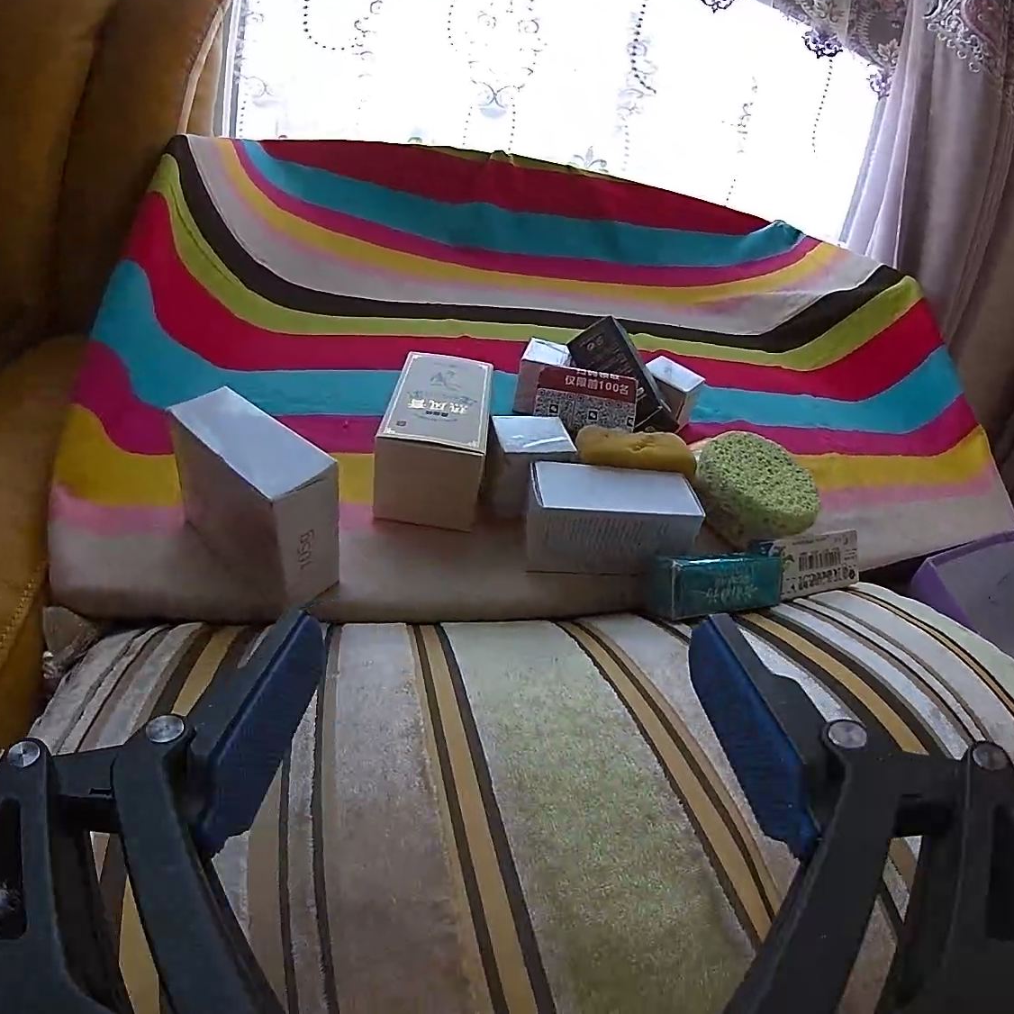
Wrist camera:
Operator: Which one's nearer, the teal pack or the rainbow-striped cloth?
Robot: teal pack
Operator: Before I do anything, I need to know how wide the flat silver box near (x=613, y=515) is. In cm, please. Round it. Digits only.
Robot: 5
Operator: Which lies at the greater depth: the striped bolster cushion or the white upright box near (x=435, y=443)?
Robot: white upright box
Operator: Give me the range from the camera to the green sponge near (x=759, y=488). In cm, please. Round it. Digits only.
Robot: 28
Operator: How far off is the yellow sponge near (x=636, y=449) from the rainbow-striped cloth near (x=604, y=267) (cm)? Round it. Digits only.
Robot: 50
